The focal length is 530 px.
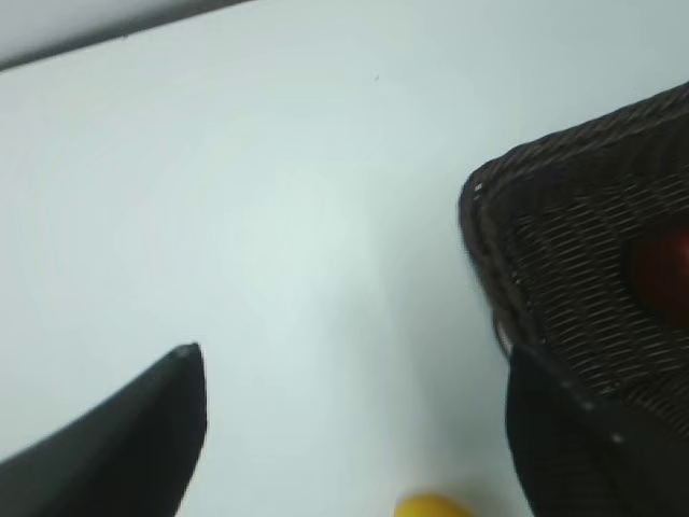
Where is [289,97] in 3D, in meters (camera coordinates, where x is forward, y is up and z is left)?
(0.420, 0.116, 0.047)

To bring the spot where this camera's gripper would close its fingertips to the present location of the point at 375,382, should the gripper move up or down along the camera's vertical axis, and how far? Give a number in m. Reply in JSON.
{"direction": "down", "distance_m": 0.068}

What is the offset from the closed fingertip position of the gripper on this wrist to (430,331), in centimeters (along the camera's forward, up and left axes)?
(26.6, -3.2, -5.8)

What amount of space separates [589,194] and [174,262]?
1.010ft

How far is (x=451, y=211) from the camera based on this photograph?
15.70 inches

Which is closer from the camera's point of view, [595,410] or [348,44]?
[595,410]

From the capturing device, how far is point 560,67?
1.349 ft

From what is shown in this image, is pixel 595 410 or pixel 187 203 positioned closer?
pixel 595 410

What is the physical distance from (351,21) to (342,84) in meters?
0.05

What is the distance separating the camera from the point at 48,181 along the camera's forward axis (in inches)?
16.59

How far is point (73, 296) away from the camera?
406 millimetres

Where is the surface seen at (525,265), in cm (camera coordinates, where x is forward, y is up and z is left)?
(37.4, -1.5, -12.6)

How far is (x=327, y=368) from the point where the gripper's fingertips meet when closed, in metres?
0.27

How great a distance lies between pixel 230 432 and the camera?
0.38 m

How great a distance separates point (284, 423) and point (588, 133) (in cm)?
28.3

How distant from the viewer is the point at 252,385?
388 mm

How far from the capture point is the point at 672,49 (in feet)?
1.34

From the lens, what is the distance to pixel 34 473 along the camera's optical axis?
7.0 cm

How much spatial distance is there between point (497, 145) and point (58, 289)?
1.159 ft

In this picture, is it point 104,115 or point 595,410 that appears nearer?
point 595,410

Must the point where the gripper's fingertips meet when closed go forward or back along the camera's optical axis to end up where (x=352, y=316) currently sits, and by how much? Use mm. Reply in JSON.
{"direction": "forward", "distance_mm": 271}

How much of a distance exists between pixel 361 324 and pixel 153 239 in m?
0.17

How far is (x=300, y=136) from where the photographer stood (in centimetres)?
41.4

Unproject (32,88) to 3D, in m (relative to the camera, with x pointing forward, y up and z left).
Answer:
(0.434, 0.126, 0.257)

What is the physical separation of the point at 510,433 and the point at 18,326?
1.332 feet
